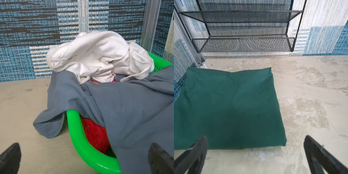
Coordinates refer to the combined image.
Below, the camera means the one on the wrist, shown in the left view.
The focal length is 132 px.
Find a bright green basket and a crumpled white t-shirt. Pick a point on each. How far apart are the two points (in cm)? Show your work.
Bright green basket: at (88, 145), depth ≈ 15.1 cm
Crumpled white t-shirt: at (102, 53), depth ≈ 30.5 cm
Offset in the image plane ≈ 13.1 cm
Depth offset = 30.5 - 15.1 = 15.4 cm
Distance = sqrt(offset in the image plane^2 + depth offset^2) = sqrt(13.1^2 + 15.4^2) = 20.2 cm
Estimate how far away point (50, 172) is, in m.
0.214
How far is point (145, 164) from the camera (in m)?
0.124
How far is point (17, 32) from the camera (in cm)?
44.0
